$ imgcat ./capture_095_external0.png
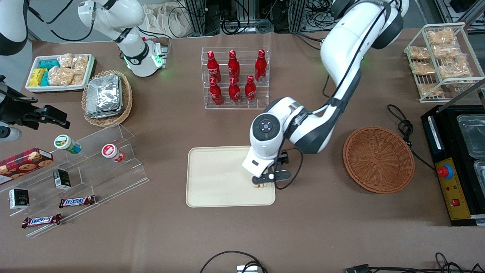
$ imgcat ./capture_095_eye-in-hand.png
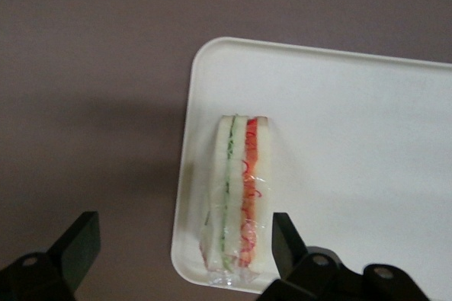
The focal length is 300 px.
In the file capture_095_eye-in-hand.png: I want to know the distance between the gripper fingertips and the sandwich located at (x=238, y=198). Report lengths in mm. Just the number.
92

